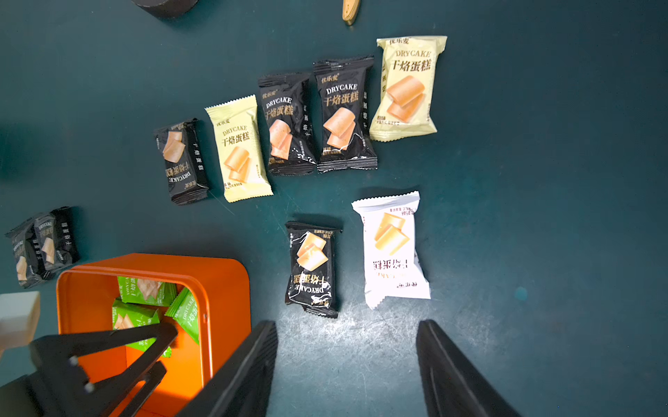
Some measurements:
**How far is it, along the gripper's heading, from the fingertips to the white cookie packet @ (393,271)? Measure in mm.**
92

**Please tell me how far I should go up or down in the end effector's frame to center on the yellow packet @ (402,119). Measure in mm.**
up by 62

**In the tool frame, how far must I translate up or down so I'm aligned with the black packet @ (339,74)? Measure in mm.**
up by 93

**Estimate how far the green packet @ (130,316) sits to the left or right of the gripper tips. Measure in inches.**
left by 9.4

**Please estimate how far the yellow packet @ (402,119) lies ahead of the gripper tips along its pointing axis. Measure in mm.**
138

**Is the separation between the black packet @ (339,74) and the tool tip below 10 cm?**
nope

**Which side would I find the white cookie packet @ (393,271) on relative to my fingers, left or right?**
right

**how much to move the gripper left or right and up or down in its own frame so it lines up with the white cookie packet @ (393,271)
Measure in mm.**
right by 48; down by 47

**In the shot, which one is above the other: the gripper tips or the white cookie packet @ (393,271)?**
the white cookie packet @ (393,271)

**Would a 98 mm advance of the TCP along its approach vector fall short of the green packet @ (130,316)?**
yep

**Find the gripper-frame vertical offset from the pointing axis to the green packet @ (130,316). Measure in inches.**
down by 5.5

